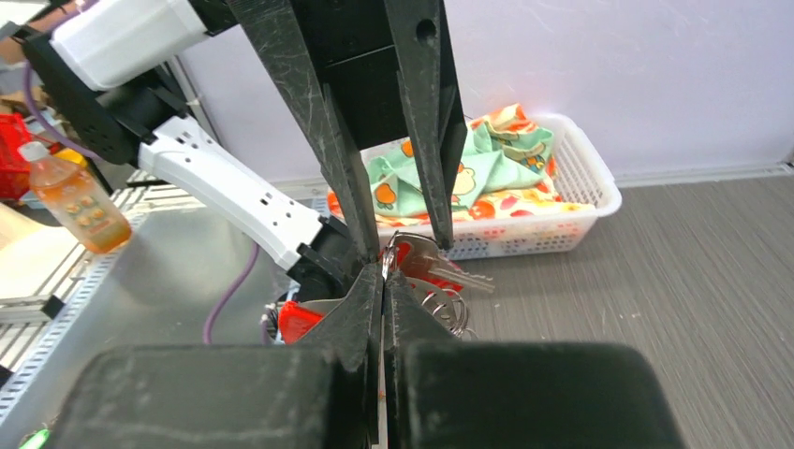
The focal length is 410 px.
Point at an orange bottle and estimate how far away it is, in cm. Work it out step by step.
Pixel: (80, 200)
Endpoints: (52, 214), (94, 177)
Size in pixels = √((94 − 52)² + (214 − 177)²) = 56 px
Physical size ≈ 8.3 cm
Distance from the camera = focal length × physical size / size in pixels = 410 × 8.3 / 56 = 60.8 cm
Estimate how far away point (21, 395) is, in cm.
53.3
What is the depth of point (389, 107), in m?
0.19
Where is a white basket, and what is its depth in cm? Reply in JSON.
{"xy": [599, 187], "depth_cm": 53.2}
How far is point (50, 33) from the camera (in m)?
0.34
